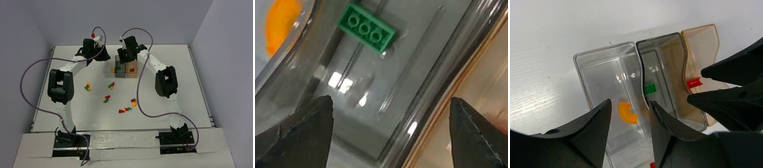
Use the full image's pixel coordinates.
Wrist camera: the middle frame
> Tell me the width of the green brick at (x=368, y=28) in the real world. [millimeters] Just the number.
18
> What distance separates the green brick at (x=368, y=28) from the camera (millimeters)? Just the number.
214
